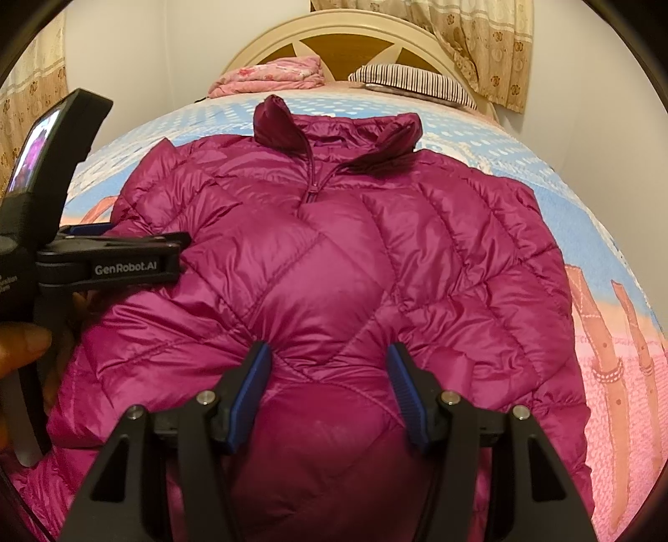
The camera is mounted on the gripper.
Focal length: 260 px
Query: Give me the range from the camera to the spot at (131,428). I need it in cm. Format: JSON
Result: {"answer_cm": 5.3}
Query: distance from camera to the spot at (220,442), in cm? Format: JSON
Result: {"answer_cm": 6.0}
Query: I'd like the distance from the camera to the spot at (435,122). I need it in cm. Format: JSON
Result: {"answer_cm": 50.2}
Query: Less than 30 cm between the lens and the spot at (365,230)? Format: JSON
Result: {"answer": true}
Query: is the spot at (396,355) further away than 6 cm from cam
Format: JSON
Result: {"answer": true}
